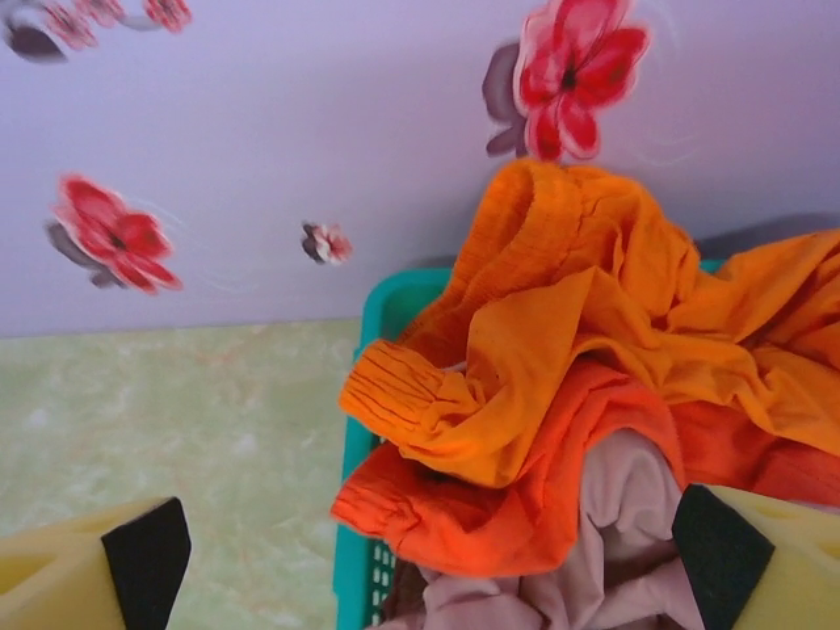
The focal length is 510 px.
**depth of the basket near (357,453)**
The camera is 0.281 metres from the basket near (357,453).

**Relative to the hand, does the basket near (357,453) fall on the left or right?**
I'd say left.

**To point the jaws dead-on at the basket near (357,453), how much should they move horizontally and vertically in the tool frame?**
To center the basket near (357,453) on the tool axis, the gripper moves 0.038 metres to the left and 0.114 metres down.

